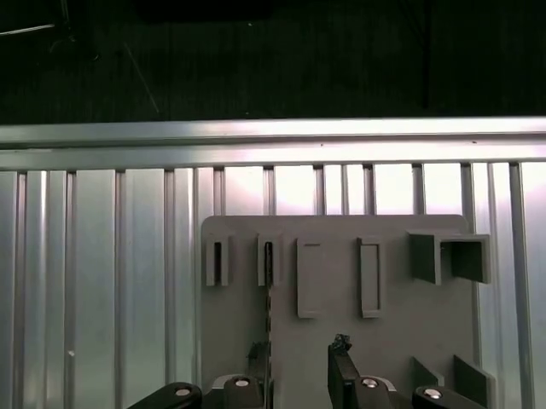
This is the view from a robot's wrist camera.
Q: what is the distance from camera to the spot at 295,118 minus the distance to the spot at 123,274
(Unit: cm) Return JSON.
A: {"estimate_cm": 81.5}
Q: what is the distance from camera to the spot at 240,72 minus the distance to the ram at 270,324
(Unit: cm) Return JSON.
A: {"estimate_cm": 83.7}
Q: what is the distance from camera to the spot at 336,64 minus the distance to the spot at 360,156
(Unit: cm) Return JSON.
A: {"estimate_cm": 82.3}
Q: What's the depth to the spot at 269,186? (Unit: cm) Return JSON.
A: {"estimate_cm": 27.1}
Q: Please tell me the depth of the spot at 206,37 as seen from the camera. (Unit: cm) Return JSON.
A: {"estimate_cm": 110.2}
Q: How far apart are the ram at 270,324 and the spot at 360,156 in real space, point to point? (Unit: cm) Return JSON.
A: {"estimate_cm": 14.9}
